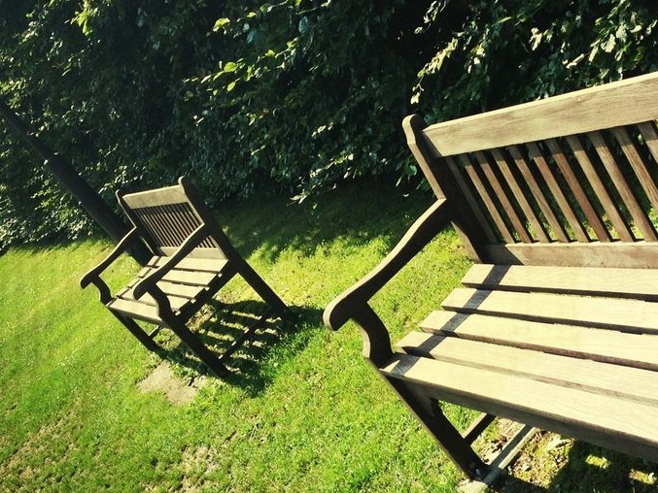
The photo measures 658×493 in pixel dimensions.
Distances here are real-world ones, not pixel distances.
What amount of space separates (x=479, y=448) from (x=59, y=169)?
7.88 meters

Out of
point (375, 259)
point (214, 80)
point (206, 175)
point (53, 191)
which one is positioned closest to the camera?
point (375, 259)

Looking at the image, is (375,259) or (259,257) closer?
(375,259)

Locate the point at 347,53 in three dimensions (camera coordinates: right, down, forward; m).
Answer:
(0.16, -1.55, 5.87)

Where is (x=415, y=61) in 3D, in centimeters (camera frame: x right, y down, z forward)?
(71, -152, 591)

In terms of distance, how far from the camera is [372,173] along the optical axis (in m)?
6.47

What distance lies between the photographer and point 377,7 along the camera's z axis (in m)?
5.77

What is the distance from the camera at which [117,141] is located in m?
11.2

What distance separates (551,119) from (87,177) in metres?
11.0

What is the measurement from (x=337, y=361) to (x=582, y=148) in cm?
284

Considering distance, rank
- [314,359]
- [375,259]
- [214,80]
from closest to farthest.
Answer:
[314,359]
[375,259]
[214,80]

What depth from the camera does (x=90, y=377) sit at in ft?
25.4

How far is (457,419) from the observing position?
11.8 feet

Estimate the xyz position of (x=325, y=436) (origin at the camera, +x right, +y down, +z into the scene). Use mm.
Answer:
(-9, 1055, 4167)

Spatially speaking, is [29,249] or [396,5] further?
[29,249]

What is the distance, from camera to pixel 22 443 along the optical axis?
712 cm

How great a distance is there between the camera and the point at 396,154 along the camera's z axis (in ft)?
20.2

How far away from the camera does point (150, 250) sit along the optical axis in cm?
846

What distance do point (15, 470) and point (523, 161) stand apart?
564 centimetres

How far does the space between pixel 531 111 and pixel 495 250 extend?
89cm

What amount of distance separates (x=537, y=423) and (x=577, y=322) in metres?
0.42

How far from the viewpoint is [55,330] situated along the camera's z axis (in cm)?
1039
